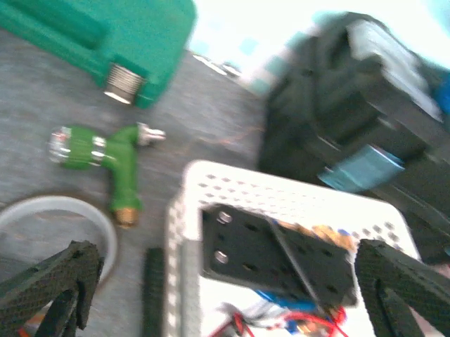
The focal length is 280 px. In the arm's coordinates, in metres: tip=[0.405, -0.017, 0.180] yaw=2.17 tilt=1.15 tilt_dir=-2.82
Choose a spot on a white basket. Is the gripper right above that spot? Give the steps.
White basket: at (288, 200)
Spot straight below the gripper: (124, 322)
Error right in the image ~ 0.136 m
Error up in the image ~ 0.121 m
Image right, in the arm's axes = (cos(yaw), sin(yaw)) = (cos(2.17), sin(2.17)) = (-0.564, 0.826)
Image up, in the arm's axes = (-sin(yaw), cos(yaw)) = (-0.826, -0.564)
Move = error right * image right + error up * image up = 0.136 * (-0.564, 0.826) + 0.121 * (-0.826, -0.564) = (-0.177, 0.044) m
New position = tip + move = (0.405, -0.017) + (-0.177, 0.044) = (0.228, 0.027) m
Distance to move = sqrt((-0.177)**2 + 0.044**2) = 0.182 m
Lined up (within 0.02 m)? 0.182 >= 0.02, so no
